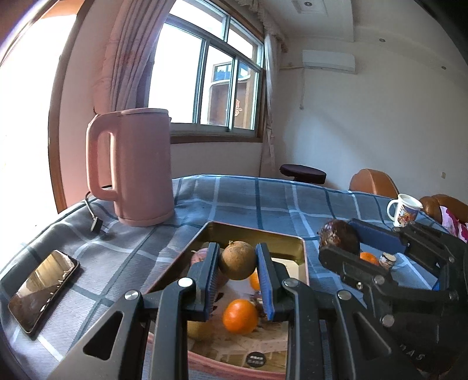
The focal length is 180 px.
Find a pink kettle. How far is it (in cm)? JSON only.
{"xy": [140, 193], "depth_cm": 30.5}
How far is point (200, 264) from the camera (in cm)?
9.7
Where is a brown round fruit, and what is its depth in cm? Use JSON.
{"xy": [237, 260], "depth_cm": 10.2}
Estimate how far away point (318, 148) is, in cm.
232.4
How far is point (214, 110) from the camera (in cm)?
164.1
